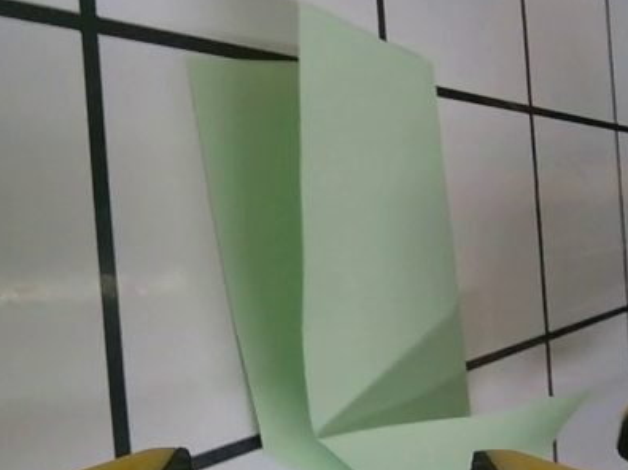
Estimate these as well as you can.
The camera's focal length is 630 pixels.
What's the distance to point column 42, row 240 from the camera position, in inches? I'd estimate 5 in.
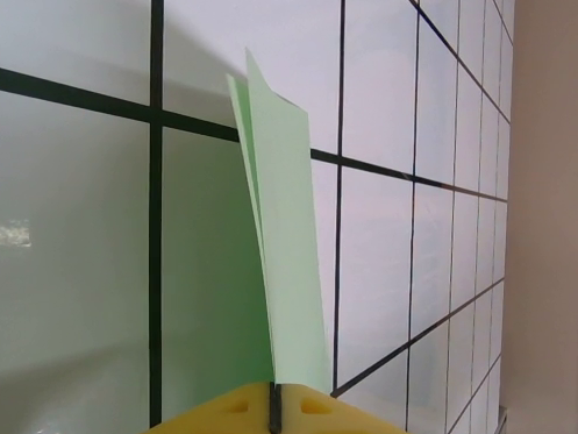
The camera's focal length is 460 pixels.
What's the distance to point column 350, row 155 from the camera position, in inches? I'd estimate 8 in.
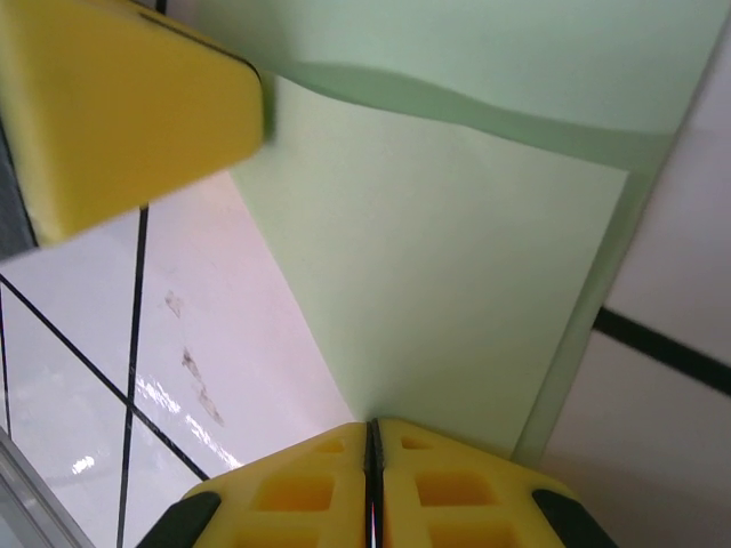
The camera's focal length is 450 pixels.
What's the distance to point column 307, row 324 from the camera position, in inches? I'd estimate 4 in.
